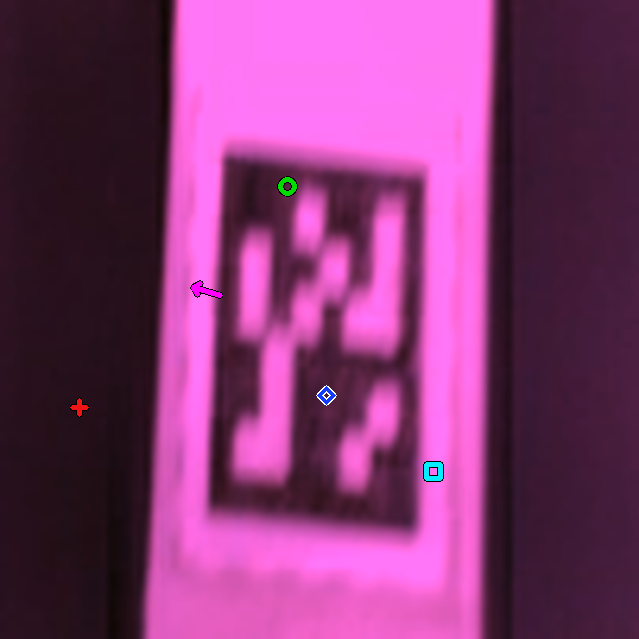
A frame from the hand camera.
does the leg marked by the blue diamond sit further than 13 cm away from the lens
No.
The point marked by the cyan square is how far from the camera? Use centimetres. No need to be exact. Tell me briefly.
Somewhere near 9 cm.
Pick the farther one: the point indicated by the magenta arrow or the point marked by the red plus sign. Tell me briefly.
Farther: the point marked by the red plus sign
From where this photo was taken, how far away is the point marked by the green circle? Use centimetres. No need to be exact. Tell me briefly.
Somewhere near 10 cm.
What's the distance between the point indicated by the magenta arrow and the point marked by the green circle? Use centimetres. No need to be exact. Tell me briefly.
Approximately 1 cm.
